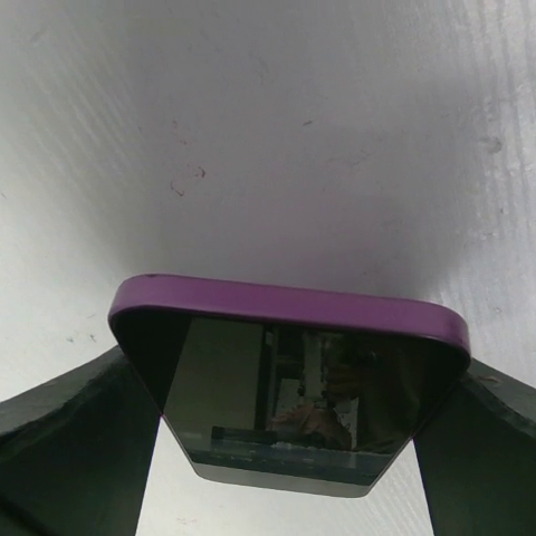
In this photo, the way the purple phone at (297, 376) must go, left or right, to reach the purple-cased phone at (192, 295) is left.
the on-screen vertical direction for getting the purple-cased phone at (192, 295) to the purple phone at (297, 376) is down
